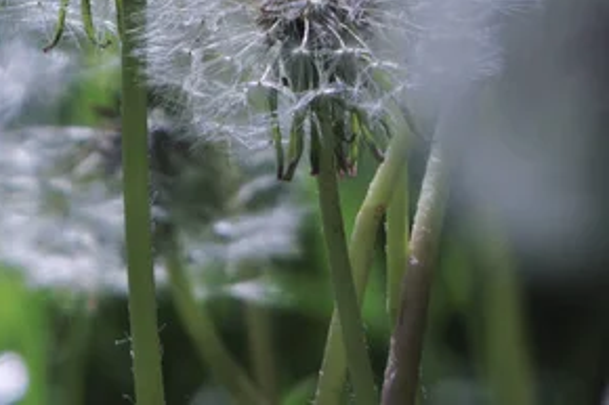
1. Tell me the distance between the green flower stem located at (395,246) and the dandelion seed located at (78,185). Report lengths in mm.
Somewhere around 76 mm.
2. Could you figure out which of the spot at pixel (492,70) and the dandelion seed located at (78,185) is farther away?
The dandelion seed located at (78,185) is deeper.
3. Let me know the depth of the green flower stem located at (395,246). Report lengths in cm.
The depth is 30.6 cm.
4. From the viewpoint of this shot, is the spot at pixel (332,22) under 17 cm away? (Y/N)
N.
